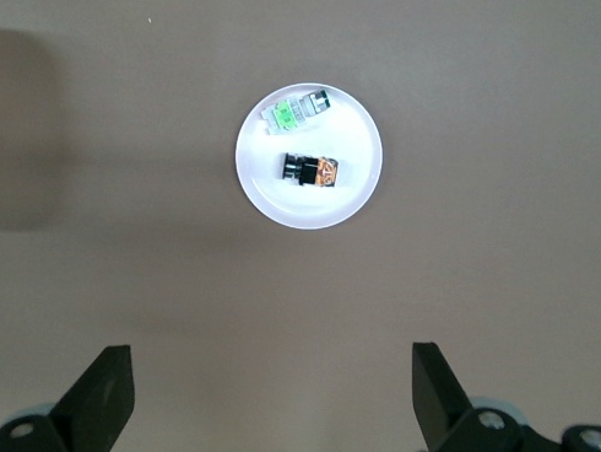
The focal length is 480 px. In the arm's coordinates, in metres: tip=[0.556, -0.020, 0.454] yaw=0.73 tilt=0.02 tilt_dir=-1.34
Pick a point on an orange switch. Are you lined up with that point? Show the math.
Orange switch: pixel (308, 170)
Spot straight below the gripper: (295, 179)
Error right in the image ≈ 0.017 m
Error up in the image ≈ 0.013 m
Image right, in the arm's axes = (cos(yaw), sin(yaw)) = (cos(0.73), sin(0.73)) = (0.745, 0.667)
Image up, in the arm's axes = (-sin(yaw), cos(yaw)) = (-0.667, 0.745)
Move = error right × image right + error up × image up = 0.017 × (0.745, 0.667) + 0.013 × (-0.667, 0.745) = (0.004, 0.021) m
New position = tip + move = (0.556, -0.020) + (0.004, 0.021) = (0.560, 0.001) m
Length of the move = √(0.004² + 0.021²) = 0.021 m
Lined up (within 0.02 m)? 0.021 ≥ 0.02, so no
